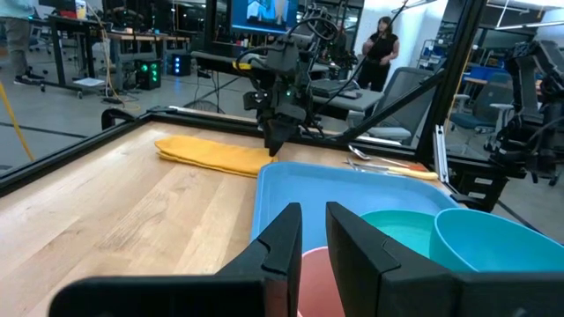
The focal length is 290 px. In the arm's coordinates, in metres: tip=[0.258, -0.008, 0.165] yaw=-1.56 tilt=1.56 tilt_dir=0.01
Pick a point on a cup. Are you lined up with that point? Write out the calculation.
Cup: at (308, 277)
Going straight down, the gripper lands: below the picture
Gap right in the picture: about 0.021 m
Gap up in the picture: about 0.062 m
Picture right, in the arm's axes = (cos(yaw), sin(yaw)) = (cos(-1.56), sin(-1.56)) = (0.011, -1.000)
Picture up, in the arm's axes = (-sin(yaw), cos(yaw)) = (1.000, 0.011)
Move = gap right * picture right + gap up * picture up = 0.021 * (0.011, -1.000) + 0.062 * (1.000, 0.011) = (0.062, -0.020) m
Goal = tip + move = (0.258, -0.008) + (0.062, -0.020) = (0.320, -0.028) m
Distance to move = sqrt(0.062^2 + (-0.020)^2) = 0.065 m
Lined up (within 0.02 m)? 0.065 >= 0.02, so no
